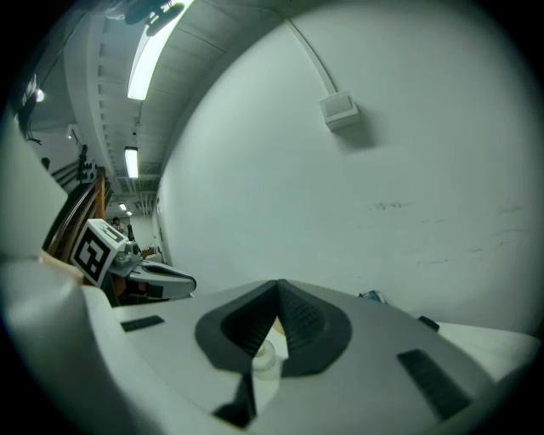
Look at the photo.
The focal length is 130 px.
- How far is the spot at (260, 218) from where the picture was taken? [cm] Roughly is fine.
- 50 centimeters.
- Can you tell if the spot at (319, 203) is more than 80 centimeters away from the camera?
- No.
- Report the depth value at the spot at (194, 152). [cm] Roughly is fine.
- 89 centimeters.
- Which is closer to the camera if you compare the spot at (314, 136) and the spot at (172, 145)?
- The spot at (314, 136).
